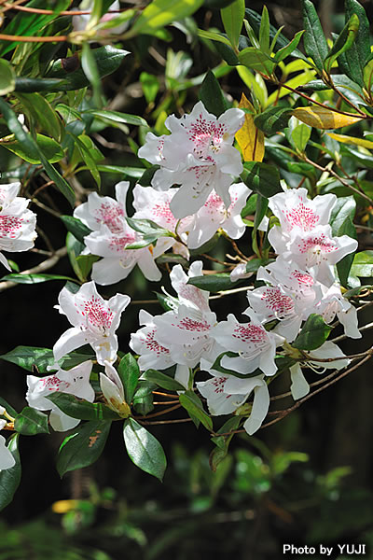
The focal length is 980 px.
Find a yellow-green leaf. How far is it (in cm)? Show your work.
Location: (324, 118)
Opposite edges: (293, 113), (358, 121)
Span in the image = √((358 − 293)² + (121 − 113)²) = 65 px
Actual span ≈ 4.3 cm
Depth = focal length × actual span ÷ span in the image = 980 × 4.3 ÷ 65 = 64.8 cm
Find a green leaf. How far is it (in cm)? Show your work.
Location: (78, 77)
Opposite edges: (17, 86), (128, 51)
Span in the image = √((128 − 17)² + (86 − 51)²) = 116 px
Actual span ≈ 7.3 cm
Depth = focal length × actual span ÷ span in the image = 980 × 7.3 ÷ 116 = 61.7 cm
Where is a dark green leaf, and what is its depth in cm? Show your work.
Location: (82, 408)
Opposite edges: (46, 398), (119, 417)
Span in the image = √((119 − 46)² + (417 − 398)²) = 75 px
Actual span ≈ 4.7 cm
Depth = focal length × actual span ÷ span in the image = 980 × 4.7 ÷ 75 = 61.4 cm
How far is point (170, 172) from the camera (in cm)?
61.0
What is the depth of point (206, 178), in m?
0.608
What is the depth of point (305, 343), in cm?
56.9
